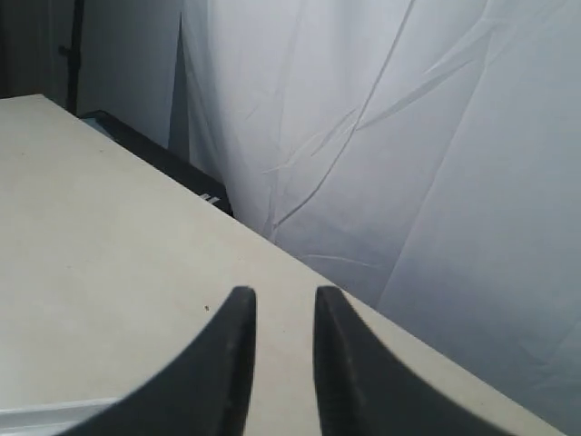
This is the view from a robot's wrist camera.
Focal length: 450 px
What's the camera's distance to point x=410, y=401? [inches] 2.7 in
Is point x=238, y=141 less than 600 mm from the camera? no
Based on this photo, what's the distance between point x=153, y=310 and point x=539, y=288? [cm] 52.1 cm
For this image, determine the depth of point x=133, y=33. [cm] 118.0 cm
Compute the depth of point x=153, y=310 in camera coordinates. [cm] 55.2 cm
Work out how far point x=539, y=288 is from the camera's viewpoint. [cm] 63.0 cm
